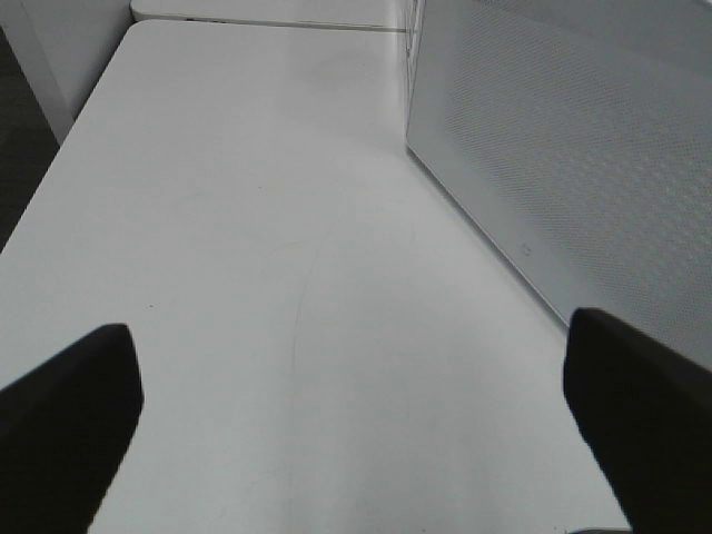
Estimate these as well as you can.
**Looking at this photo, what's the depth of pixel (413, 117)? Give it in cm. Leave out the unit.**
52.0

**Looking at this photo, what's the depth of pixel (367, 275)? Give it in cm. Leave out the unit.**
45.4

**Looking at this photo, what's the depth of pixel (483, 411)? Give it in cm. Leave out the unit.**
38.1

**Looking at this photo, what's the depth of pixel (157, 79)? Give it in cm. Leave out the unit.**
62.6

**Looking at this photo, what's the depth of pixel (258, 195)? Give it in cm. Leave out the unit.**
51.1

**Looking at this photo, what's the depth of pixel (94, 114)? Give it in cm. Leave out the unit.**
58.1

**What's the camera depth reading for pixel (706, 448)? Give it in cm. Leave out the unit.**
8.1

